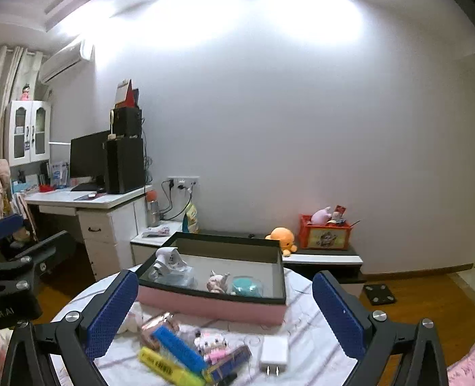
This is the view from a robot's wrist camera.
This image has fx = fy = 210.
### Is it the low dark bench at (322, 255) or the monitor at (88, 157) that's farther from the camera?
The monitor

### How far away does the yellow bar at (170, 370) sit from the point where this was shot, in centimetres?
18.2 centimetres

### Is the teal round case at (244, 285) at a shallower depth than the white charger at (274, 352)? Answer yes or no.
No

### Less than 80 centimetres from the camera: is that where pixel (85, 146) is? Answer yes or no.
No

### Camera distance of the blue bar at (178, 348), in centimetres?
19.8 centimetres

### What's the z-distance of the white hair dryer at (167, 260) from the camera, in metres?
0.370 metres

